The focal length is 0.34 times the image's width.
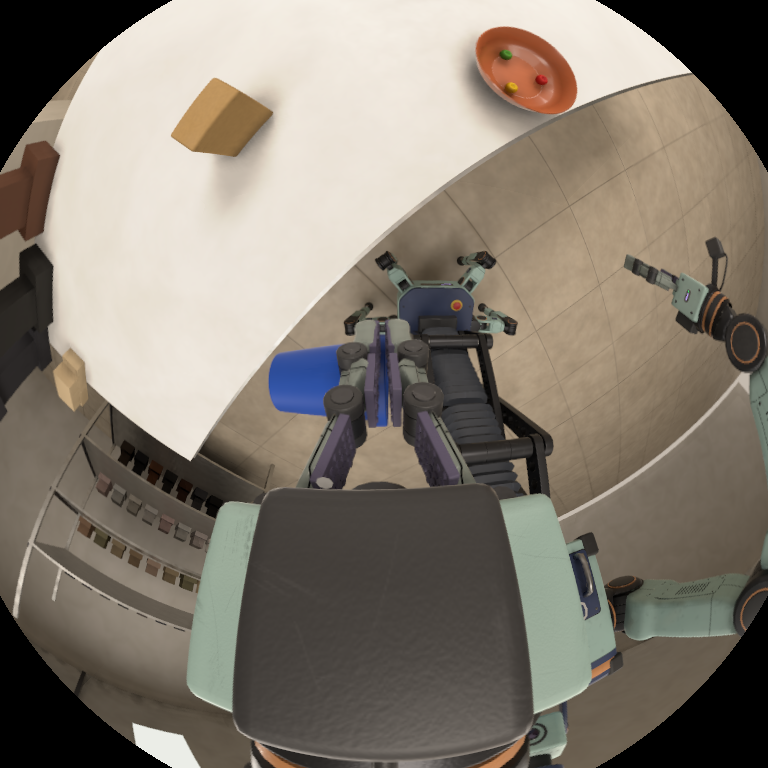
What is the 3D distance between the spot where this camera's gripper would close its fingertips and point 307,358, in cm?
5.7

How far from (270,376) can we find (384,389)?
78mm

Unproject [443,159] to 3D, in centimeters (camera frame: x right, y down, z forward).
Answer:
(9.4, -35.3, 30.3)

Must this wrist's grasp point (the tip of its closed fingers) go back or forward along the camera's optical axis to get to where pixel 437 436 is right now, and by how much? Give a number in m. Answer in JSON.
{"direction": "back", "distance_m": 0.058}

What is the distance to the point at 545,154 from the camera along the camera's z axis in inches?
29.30

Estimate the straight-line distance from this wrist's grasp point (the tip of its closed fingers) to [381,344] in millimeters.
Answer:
23

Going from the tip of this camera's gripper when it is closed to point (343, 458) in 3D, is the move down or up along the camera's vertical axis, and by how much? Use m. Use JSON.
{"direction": "down", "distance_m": 0.042}

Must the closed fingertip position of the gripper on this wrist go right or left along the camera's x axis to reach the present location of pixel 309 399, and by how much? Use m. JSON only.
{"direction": "left", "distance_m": 0.047}

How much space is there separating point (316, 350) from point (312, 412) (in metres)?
0.042

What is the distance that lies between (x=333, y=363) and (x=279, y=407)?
5.2cm

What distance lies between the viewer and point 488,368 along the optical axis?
0.737 metres

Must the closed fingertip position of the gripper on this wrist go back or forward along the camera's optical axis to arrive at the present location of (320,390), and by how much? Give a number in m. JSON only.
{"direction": "forward", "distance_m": 0.023}

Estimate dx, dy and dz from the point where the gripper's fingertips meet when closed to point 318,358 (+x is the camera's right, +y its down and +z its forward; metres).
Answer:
(-0.042, 0.000, 0.027)

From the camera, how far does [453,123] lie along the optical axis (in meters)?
0.258

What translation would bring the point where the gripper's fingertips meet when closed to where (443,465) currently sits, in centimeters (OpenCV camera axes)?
(1.8, 4.0, -6.6)

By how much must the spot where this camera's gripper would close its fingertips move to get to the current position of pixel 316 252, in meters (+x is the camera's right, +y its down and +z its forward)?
(-0.115, -0.209, 0.266)

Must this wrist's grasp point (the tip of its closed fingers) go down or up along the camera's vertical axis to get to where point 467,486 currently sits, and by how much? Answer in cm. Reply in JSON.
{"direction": "down", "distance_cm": 3.0}

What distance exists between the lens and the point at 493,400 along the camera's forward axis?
69.6 cm

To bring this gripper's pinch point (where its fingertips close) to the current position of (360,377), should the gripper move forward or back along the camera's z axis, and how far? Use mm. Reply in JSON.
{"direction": "back", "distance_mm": 32}

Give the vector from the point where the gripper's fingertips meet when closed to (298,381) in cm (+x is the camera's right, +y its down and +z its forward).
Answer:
(-5.4, 1.5, 2.4)
